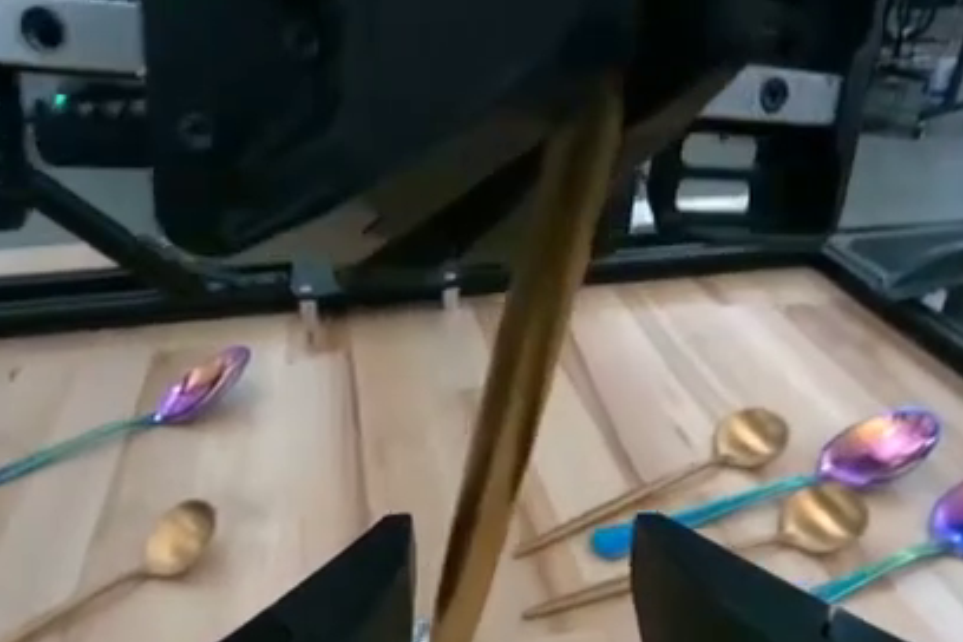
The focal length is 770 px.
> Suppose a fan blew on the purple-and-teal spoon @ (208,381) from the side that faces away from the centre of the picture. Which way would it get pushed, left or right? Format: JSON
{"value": "right"}
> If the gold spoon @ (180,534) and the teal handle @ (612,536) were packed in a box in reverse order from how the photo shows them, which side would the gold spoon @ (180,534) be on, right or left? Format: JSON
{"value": "right"}
